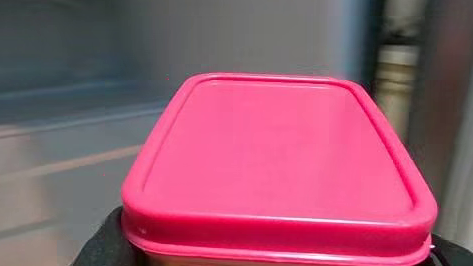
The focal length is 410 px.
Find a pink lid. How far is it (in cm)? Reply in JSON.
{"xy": [258, 167], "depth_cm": 8.5}
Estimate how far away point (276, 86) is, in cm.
13.0
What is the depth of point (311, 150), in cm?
9.4
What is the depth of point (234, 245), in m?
0.071
